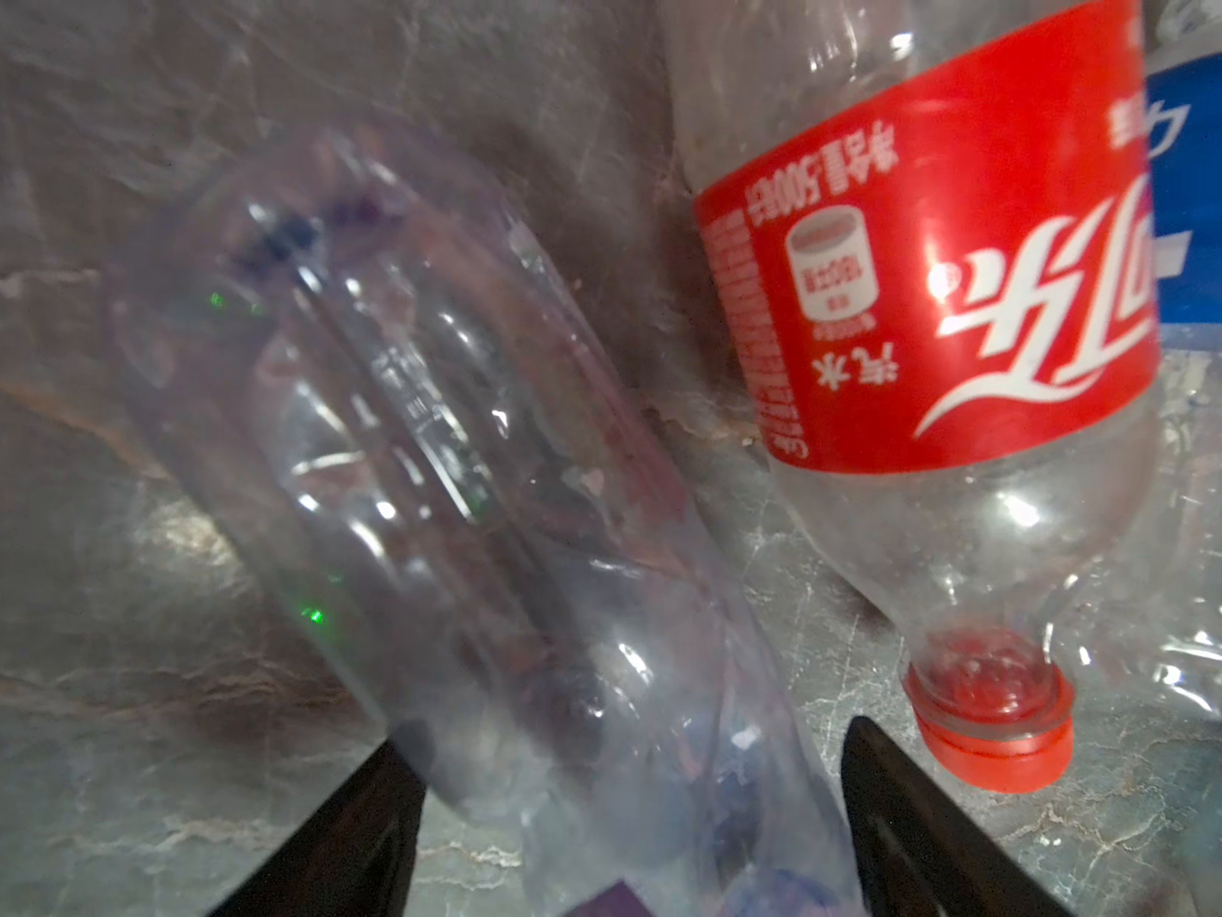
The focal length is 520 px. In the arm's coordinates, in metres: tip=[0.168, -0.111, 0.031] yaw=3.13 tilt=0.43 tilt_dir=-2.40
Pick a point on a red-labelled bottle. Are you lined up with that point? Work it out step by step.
Red-labelled bottle: at (939, 318)
Spot straight below the gripper: (591, 669)
Gap right in the picture ≈ 0.031 m
Gap up in the picture ≈ 0.070 m
Picture right, in the arm's axes = (cos(yaw), sin(yaw)) = (cos(3.13), sin(3.13)) = (-1.000, 0.012)
Picture up, in the arm's axes = (-sin(yaw), cos(yaw)) = (-0.012, -1.000)
Move = gap right × picture right + gap up × picture up = 0.031 × (-1.000, 0.012) + 0.070 × (-0.012, -1.000) = (-0.032, -0.070) m
Target = tip + move = (0.168, -0.111) + (-0.032, -0.070) = (0.136, -0.181) m
Distance to move = √((-0.032)² + (-0.070)²) = 0.077 m
Lined up (within 0.02 m)? 0.077 ≥ 0.02, so no
